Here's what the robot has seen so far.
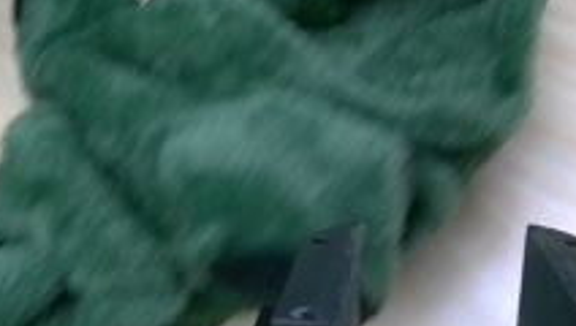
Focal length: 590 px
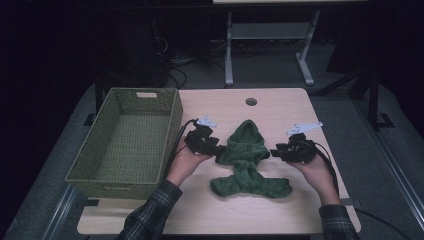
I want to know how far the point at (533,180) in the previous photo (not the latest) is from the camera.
About 173 mm

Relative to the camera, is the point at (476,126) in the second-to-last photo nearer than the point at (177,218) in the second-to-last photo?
Yes

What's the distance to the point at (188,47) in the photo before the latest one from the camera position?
About 176 mm

